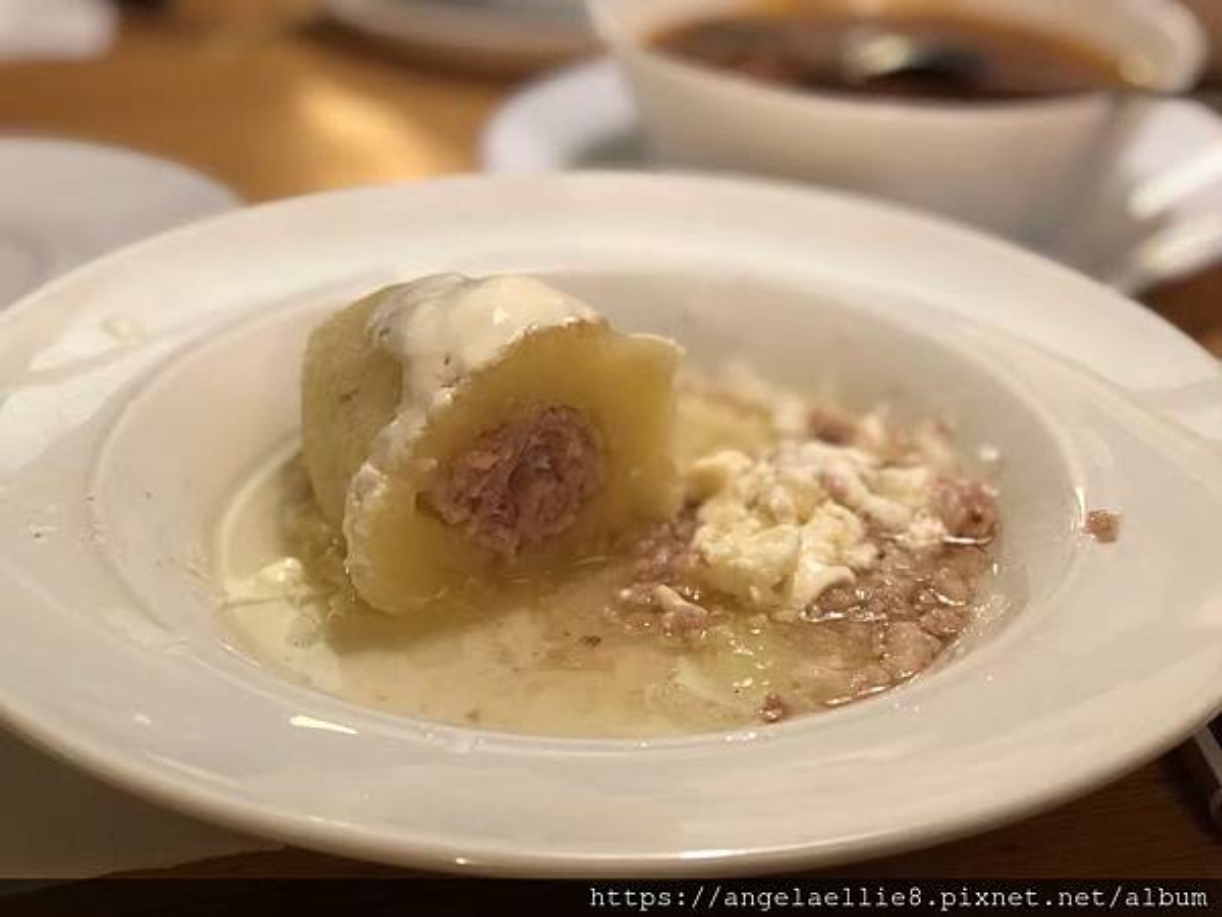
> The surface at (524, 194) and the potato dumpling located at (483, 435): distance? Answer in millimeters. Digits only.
105
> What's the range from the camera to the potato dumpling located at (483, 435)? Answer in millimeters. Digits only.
411
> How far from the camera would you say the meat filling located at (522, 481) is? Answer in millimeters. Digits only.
424
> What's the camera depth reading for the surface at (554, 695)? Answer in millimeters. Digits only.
397
